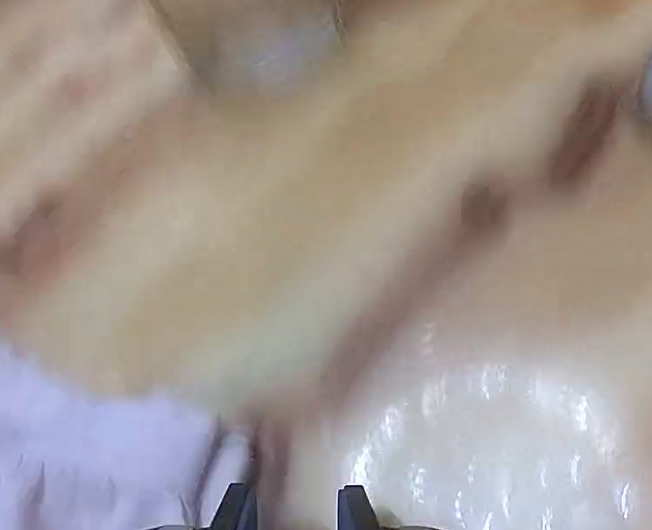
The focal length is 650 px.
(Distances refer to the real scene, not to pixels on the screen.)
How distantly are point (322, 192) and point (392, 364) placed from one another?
0.236ft

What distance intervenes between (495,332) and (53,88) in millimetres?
280

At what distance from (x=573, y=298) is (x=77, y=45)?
1.015 feet

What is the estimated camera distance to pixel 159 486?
18.2 centimetres

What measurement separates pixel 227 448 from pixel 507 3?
208 mm

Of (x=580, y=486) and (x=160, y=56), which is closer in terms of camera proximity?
(x=580, y=486)

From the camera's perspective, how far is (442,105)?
0.777ft

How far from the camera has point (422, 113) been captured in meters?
0.238

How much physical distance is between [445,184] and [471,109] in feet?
0.115

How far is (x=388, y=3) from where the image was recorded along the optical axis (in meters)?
0.277

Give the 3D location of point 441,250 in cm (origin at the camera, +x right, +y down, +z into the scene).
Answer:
(3.6, -0.5, 20.7)

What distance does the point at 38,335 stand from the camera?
247 millimetres

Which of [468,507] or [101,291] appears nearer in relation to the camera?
[468,507]

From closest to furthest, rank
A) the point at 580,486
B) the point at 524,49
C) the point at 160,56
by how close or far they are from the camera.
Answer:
the point at 580,486
the point at 524,49
the point at 160,56

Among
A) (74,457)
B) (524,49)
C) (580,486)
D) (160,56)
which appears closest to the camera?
(580,486)

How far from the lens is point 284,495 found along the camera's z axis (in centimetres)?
18.2

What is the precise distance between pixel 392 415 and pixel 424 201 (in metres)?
0.074

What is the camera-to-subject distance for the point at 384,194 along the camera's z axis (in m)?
0.225

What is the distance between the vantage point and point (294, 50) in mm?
263

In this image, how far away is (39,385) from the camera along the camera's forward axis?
0.744 ft

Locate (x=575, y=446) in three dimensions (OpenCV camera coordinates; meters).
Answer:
(0.068, 0.047, 0.163)

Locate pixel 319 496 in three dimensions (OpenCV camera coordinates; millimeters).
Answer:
(-1, 66, 179)

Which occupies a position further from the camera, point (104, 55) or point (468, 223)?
point (104, 55)
